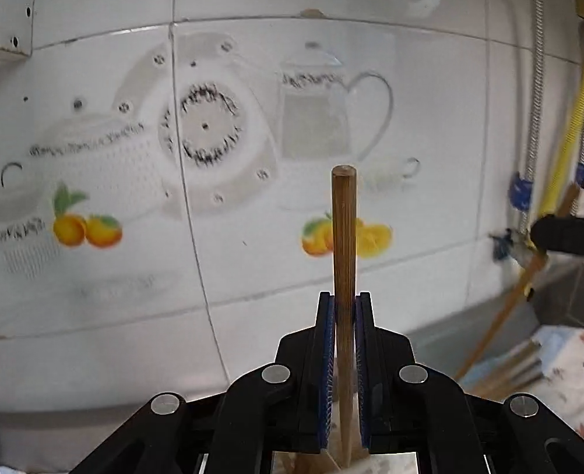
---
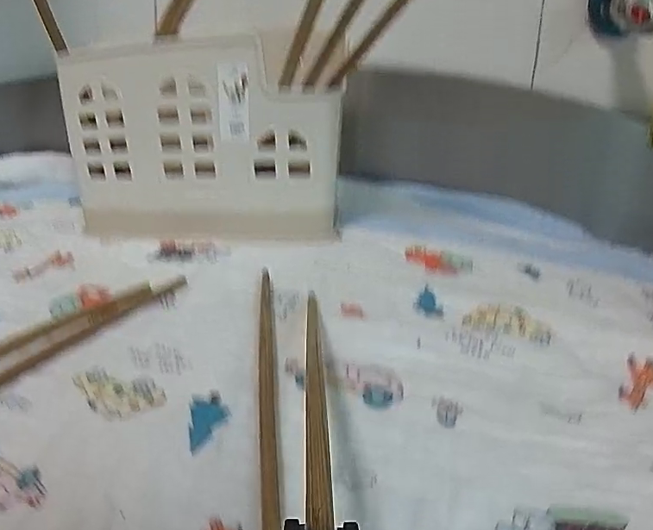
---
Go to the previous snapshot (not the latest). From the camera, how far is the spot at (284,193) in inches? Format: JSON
{"result_in": 12.5}
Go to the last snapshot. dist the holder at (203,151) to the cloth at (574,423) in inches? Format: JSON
{"result_in": 10.7}
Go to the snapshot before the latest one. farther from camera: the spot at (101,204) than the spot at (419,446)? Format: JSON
{"result": true}
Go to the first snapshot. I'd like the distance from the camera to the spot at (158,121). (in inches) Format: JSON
{"result_in": 10.3}
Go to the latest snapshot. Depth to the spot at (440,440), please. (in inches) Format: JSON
{"result_in": 8.3}
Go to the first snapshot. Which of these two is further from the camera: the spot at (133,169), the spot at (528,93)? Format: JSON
{"result": "spot at (528,93)"}
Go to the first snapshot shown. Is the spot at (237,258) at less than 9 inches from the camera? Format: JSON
{"result": false}
